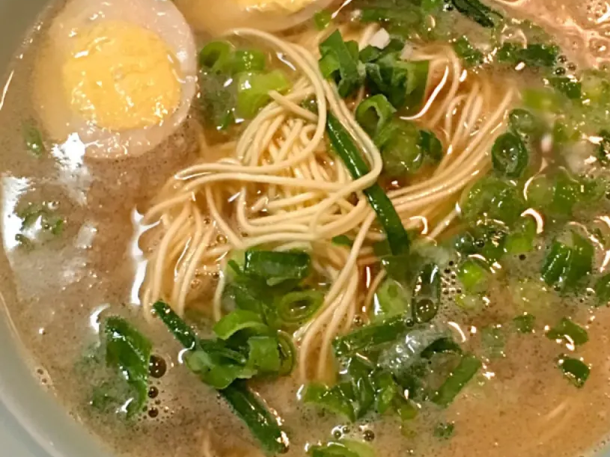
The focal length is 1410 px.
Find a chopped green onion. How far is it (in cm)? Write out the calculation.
Location: (233, 392)
Endpoints: (156, 302), (284, 451)
Apparent span = √((284 - 156)² + (451 - 302)²) = 196 px
True span ≈ 4.7 cm
Distance from the camera = focal length × true span / apparent span = 1410 × 4.7 / 196 = 33.8 cm
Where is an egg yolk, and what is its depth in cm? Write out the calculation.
Location: (120, 76)
Endpoints: (69, 54), (178, 102)
Apparent span = √((178 - 69)² + (102 - 54)²) = 119 px
True span ≈ 3.1 cm
Distance from the camera = focal length × true span / apparent span = 1410 × 3.1 / 119 = 36.7 cm
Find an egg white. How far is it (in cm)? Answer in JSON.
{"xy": [126, 11], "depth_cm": 37.4}
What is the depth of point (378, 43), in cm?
37.9
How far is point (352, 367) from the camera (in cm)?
34.5
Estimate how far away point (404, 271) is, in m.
0.358
